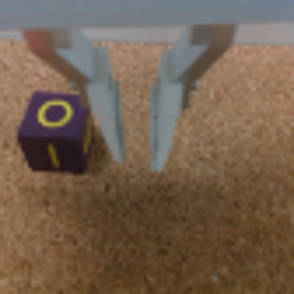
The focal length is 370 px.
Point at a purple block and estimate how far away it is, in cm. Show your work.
Position in the image: (54, 131)
Edge pixels: (51, 168), (59, 95)
Apparent size = √((59 - 51)² + (168 - 95)²) = 73 px
True size ≈ 4.4 cm
Distance from the camera = focal length × true size / apparent size = 370 × 4.4 / 73 = 22.3 cm
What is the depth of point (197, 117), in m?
0.263
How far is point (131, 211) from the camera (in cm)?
21.3
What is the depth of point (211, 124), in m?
0.259
